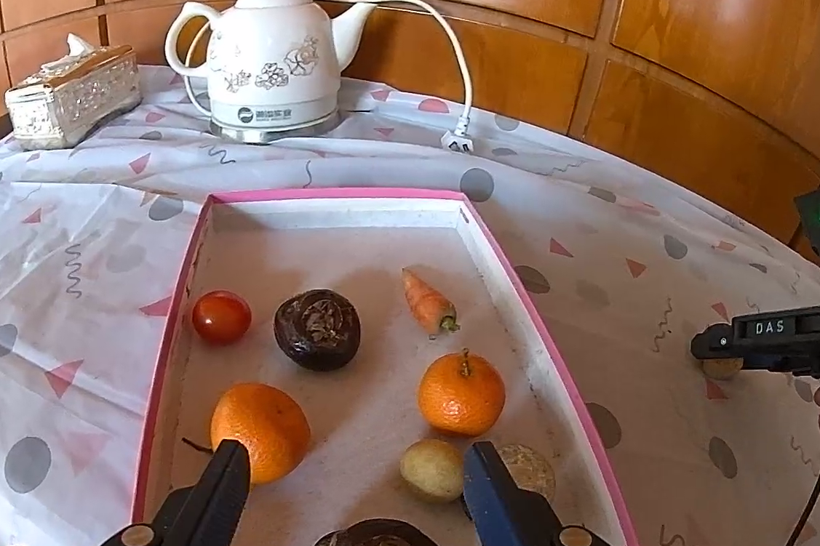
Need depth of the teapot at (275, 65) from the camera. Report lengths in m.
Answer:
0.380 m
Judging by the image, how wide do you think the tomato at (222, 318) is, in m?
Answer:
0.030 m
